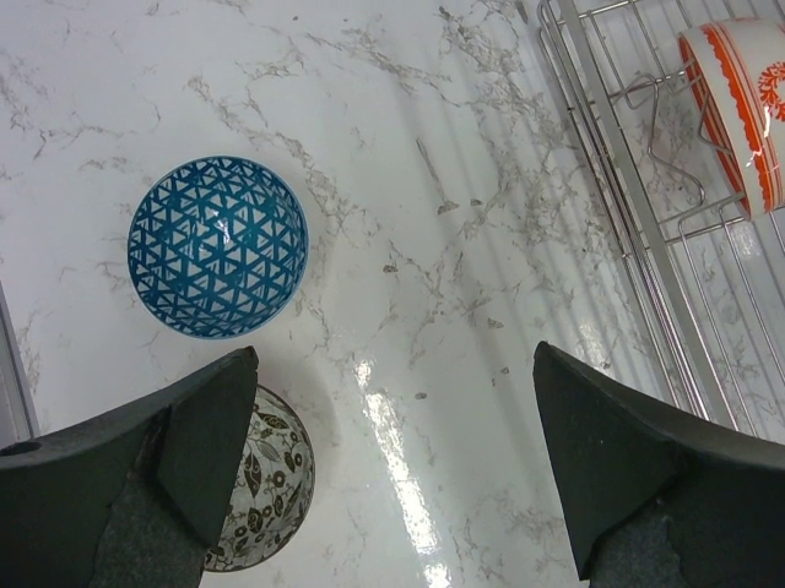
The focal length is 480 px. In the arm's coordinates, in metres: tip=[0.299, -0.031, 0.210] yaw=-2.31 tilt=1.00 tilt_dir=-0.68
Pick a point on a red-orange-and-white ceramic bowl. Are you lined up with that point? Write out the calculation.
Red-orange-and-white ceramic bowl: at (734, 58)
Where the gripper would land if lowered vertically: (422, 354)
Gap right in the picture ≈ 0.154 m
Gap up in the picture ≈ 0.139 m
Picture right, in the arm's axes = (cos(yaw), sin(yaw)) = (cos(-2.31), sin(-2.31)) = (-0.674, -0.739)
Picture up, in the arm's axes = (-sin(yaw), cos(yaw)) = (0.739, -0.674)
Move = gap right × picture right + gap up × picture up = 0.154 × (-0.674, -0.739) + 0.139 × (0.739, -0.674) = (-0.001, -0.207) m
Target = tip + move = (0.299, -0.031) + (-0.001, -0.207) = (0.298, -0.238) m
Length of the move = √((-0.001)² + (-0.207)²) = 0.207 m
Lined up (within 0.02 m)? 0.207 ≥ 0.02, so no
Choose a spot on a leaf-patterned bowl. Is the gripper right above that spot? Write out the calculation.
Leaf-patterned bowl: at (274, 484)
Where the gripper would land if lowered vertically: (422, 354)
Gap right in the picture ≈ -0.103 m
Gap up in the picture ≈ -0.090 m
Picture right, in the arm's axes = (cos(yaw), sin(yaw)) = (cos(-2.31), sin(-2.31)) = (-0.674, -0.739)
Picture up, in the arm's axes = (-sin(yaw), cos(yaw)) = (0.739, -0.674)
Move = gap right × picture right + gap up × picture up = -0.103 × (-0.674, -0.739) + (-0.090) × (0.739, -0.674) = (0.003, 0.137) m
Target = tip + move = (0.299, -0.031) + (0.003, 0.137) = (0.302, 0.106) m
Length of the move = √(0.003² + 0.137²) = 0.137 m
Lined up (within 0.02 m)? 0.137 ≥ 0.02, so no
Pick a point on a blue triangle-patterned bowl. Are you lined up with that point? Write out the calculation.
Blue triangle-patterned bowl: at (218, 232)
Where the gripper would land if lowered vertically: (422, 354)
Gap right in the picture ≈ -0.147 m
Gap up in the picture ≈ 0.088 m
Picture right, in the arm's axes = (cos(yaw), sin(yaw)) = (cos(-2.31), sin(-2.31)) = (-0.674, -0.739)
Picture up, in the arm's axes = (-sin(yaw), cos(yaw)) = (0.739, -0.674)
Move = gap right × picture right + gap up × picture up = -0.147 × (-0.674, -0.739) + 0.088 × (0.739, -0.674) = (0.164, 0.049) m
Target = tip + move = (0.299, -0.031) + (0.164, 0.049) = (0.463, 0.018) m
Length of the move = √(0.164² + 0.049²) = 0.171 m
Lined up (within 0.02 m)? 0.171 ≥ 0.02, so no
